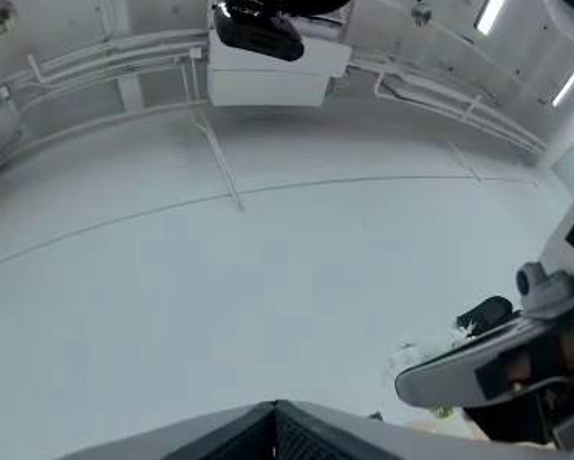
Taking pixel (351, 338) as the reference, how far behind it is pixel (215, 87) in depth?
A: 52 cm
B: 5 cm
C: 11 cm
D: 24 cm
A: 52 cm
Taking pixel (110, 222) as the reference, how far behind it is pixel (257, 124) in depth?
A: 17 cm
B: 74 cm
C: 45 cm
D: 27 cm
B: 74 cm
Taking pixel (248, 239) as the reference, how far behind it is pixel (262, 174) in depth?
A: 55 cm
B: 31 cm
B: 31 cm
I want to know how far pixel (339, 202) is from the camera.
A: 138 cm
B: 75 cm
A: 138 cm
